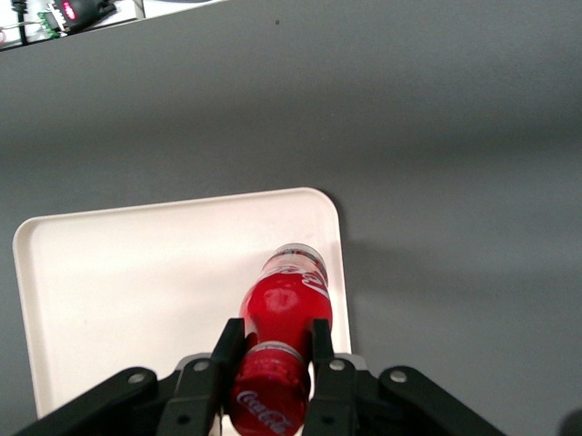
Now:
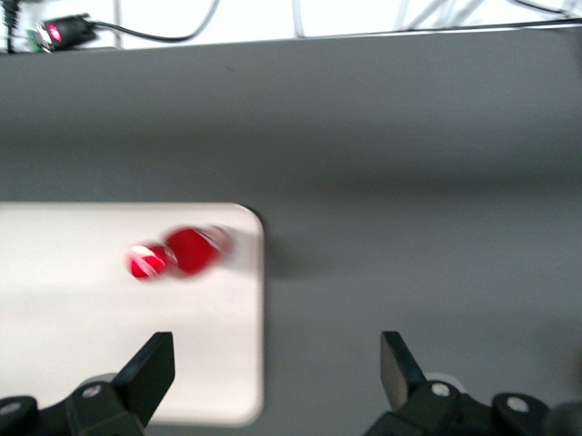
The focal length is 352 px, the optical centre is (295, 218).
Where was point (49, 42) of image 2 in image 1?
[63, 22]
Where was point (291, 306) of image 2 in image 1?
[385, 301]
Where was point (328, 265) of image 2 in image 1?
[426, 248]
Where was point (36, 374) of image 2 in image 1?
hidden
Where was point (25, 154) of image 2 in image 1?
[58, 159]
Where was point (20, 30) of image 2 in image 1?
[31, 14]
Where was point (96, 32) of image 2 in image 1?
[116, 3]
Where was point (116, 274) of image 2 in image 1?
[177, 283]
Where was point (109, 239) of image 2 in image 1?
[163, 244]
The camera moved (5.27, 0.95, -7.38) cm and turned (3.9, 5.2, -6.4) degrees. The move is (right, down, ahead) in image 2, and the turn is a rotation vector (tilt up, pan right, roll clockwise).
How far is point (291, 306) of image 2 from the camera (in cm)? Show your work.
In image 1: (385, 301)
Lens distortion: small
With the camera's turn undone = (385, 301) rotated by (-3.9, -5.2, 6.4) degrees = (342, 333)
Shift in x = 342 - 291 = 51 px
Pixels from centre = 342 - 295 = 47 px
Depth = (focal length * move right - pixels from centre * move ahead) / shift = (352 * 5.27 - 47 * (-7.38)) / 51 = (1855.04 - (-346.86)) / 51 = 2201.9 / 51 = 43.2 cm
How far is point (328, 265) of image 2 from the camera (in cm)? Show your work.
In image 1: (426, 248)
Lens distortion: small
With the camera's turn undone = (426, 248) rotated by (-3.9, -5.2, 6.4) degrees = (386, 284)
Shift in x = 386 - 328 = 58 px
Pixels from centre = 386 - 295 = 91 px
Depth = (focal length * move right - pixels from centre * move ahead) / shift = (352 * 5.27 - 91 * (-7.38)) / 58 = (1855.04 - (-671.58)) / 58 = 2526.62 / 58 = 43.6 cm
